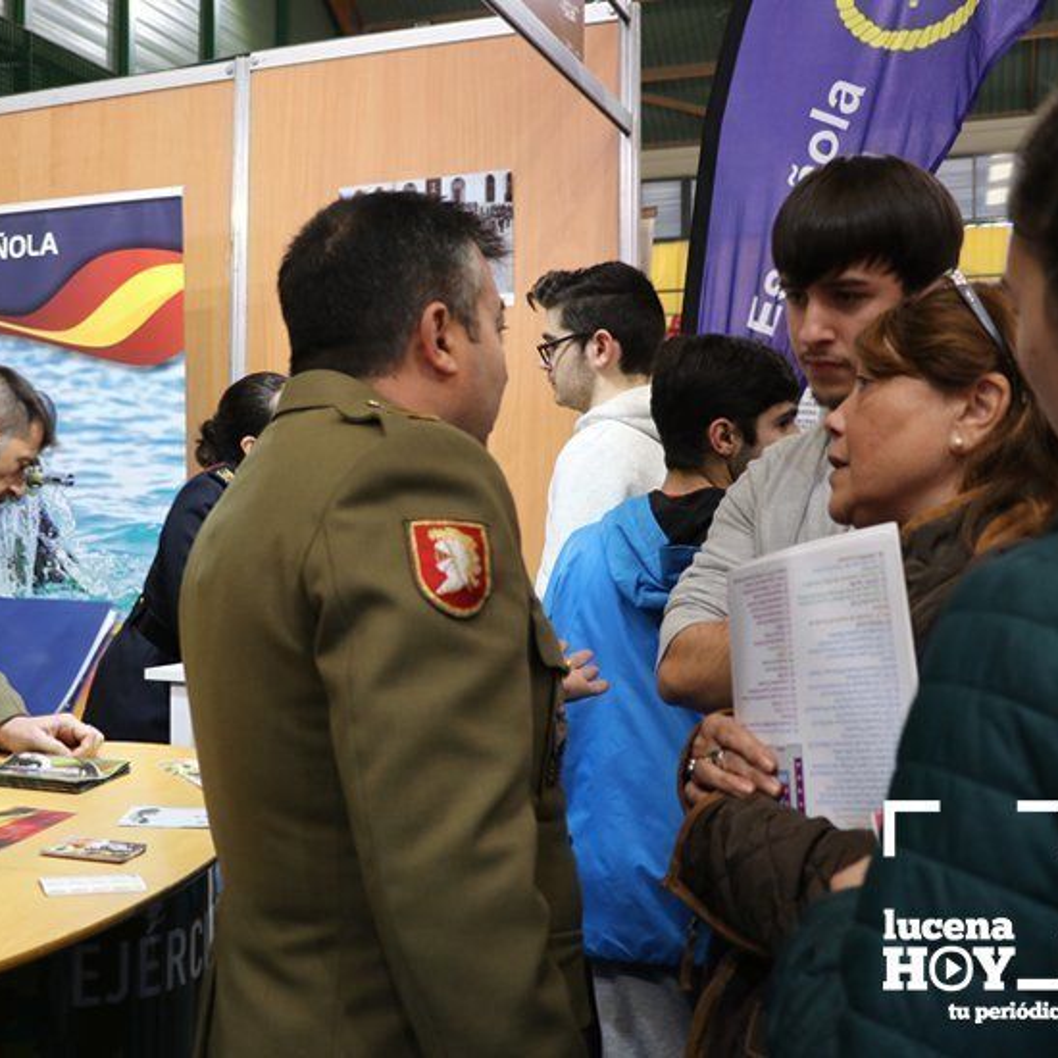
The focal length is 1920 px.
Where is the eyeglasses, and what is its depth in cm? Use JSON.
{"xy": [987, 327], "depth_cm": 165.9}
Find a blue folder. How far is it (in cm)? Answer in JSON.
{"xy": [43, 645], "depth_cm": 362.0}
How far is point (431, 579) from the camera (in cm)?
159.5
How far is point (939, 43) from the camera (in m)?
3.096
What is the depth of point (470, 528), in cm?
163.1
